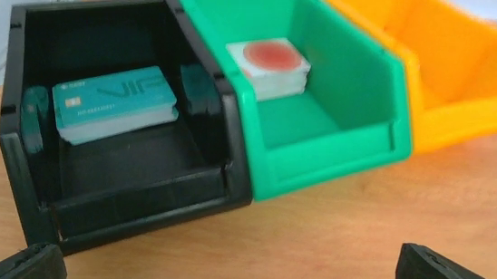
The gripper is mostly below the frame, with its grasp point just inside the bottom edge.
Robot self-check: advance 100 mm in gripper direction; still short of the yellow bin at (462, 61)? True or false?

True

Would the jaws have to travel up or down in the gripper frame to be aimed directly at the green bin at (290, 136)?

Down

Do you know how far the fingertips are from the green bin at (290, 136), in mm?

202 mm

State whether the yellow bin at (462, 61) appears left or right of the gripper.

Right

